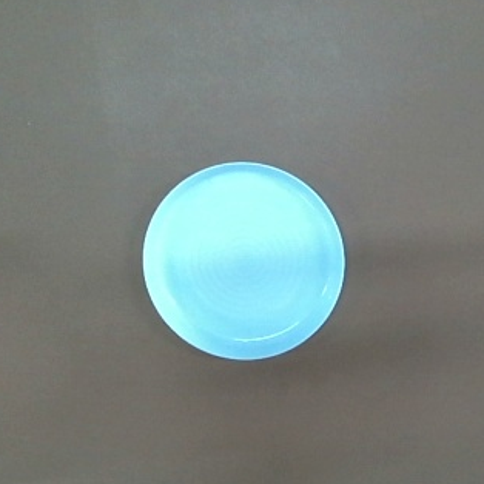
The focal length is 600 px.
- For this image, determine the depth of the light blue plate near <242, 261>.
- 55.8 centimeters.
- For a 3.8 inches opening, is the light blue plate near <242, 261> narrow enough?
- No.
